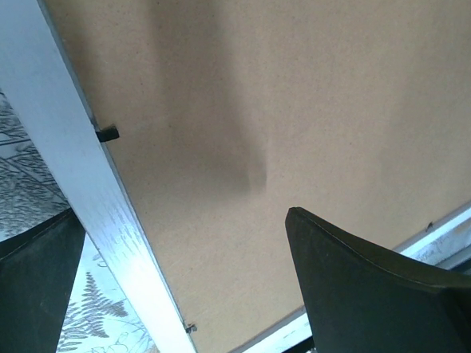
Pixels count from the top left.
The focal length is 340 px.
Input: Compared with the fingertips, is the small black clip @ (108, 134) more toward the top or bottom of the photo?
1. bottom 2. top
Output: 2.
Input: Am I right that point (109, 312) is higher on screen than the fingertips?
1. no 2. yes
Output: 1.
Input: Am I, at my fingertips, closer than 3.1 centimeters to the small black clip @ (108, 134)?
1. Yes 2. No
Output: 2.
